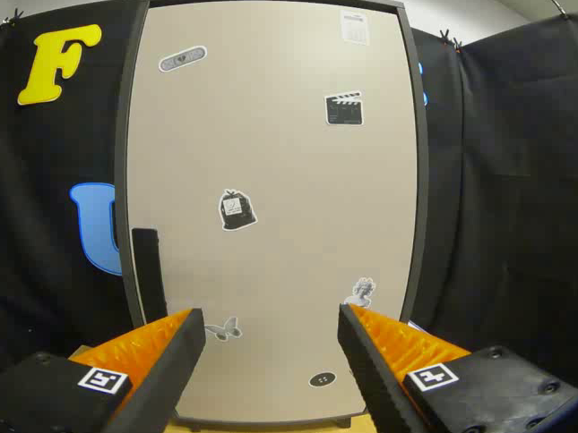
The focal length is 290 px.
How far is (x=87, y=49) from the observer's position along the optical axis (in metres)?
0.584

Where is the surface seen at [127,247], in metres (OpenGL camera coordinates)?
(-0.194, -0.048, -0.317)

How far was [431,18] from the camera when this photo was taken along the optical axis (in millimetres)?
908

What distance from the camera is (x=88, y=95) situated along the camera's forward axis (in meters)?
0.621

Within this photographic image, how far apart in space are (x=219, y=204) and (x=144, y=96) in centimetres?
17.7

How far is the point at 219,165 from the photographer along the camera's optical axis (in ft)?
1.033

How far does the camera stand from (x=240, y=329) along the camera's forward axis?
1.158ft

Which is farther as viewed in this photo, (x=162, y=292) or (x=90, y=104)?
(x=90, y=104)

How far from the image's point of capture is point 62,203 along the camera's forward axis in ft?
2.132

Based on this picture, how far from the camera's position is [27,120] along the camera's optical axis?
56.6 cm

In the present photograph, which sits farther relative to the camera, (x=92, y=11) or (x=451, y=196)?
(x=451, y=196)

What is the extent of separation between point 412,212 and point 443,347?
268 mm

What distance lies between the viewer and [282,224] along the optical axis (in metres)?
0.333

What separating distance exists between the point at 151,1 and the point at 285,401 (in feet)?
2.360

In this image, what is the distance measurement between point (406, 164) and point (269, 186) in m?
0.169

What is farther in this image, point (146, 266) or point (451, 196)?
point (451, 196)

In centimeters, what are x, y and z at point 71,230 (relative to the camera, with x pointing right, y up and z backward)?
(-61.1, -6.5, -66.8)

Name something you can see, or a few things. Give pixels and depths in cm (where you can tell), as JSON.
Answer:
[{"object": "black booth cloth", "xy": [552, 165]}, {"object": "cabinet", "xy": [272, 210], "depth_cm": 32.9}, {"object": "butterfly", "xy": [224, 328], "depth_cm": 35.1}, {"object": "dark handle", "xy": [147, 273], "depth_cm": 32.1}, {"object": "clapperboard", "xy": [344, 108], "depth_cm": 31.6}]
